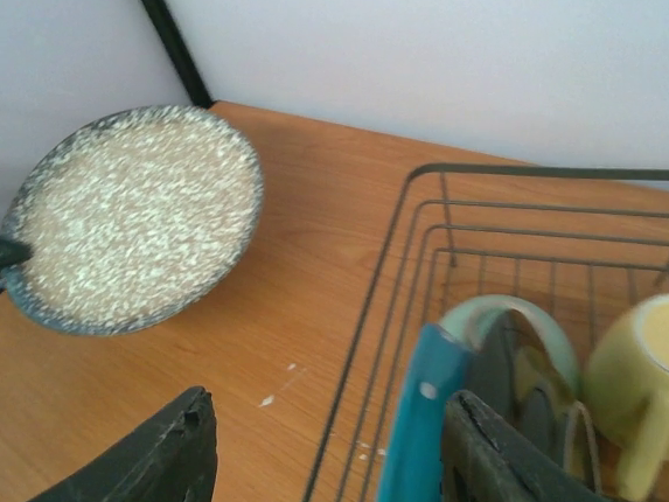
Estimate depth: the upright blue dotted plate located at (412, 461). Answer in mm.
180 mm

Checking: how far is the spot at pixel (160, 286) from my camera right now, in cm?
40 cm

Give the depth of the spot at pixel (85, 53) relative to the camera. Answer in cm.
66 cm

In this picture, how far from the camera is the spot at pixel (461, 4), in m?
0.45 m

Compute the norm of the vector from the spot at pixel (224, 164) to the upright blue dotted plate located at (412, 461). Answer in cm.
36 cm

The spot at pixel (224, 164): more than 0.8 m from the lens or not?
No

